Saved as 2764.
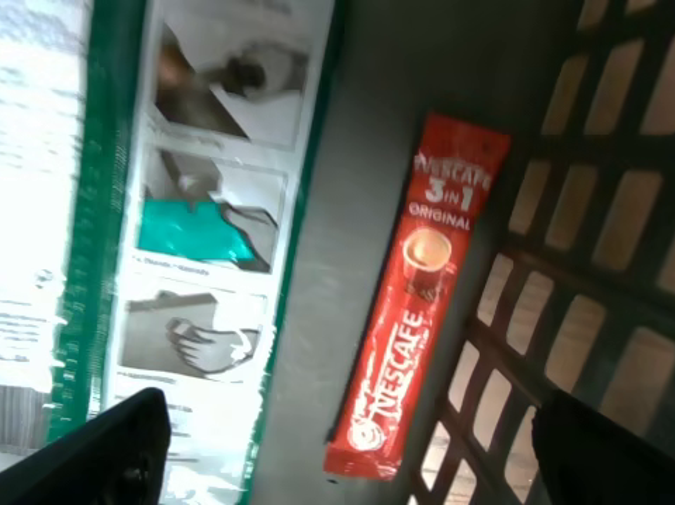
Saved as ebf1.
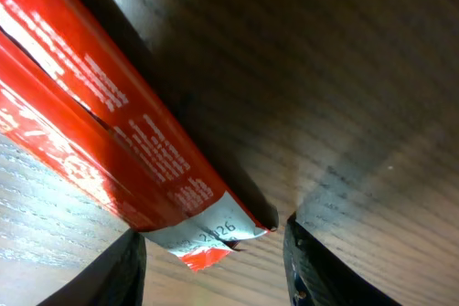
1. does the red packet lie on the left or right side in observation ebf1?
Left
